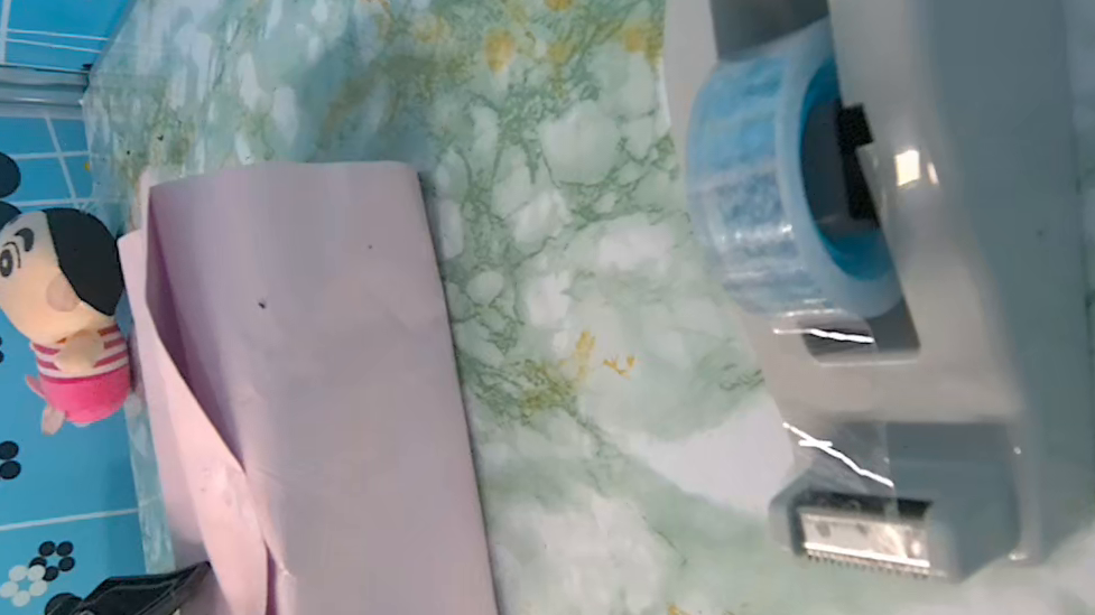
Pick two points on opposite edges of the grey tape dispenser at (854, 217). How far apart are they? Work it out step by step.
Actual size ~ 6.6 cm
Edges: (699, 235), (1076, 192)
Size in the image = sqrt((1076 - 699)**2 + (235 - 192)**2) = 379 px
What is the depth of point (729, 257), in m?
0.122
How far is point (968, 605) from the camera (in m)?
0.157
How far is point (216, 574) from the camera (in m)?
0.263
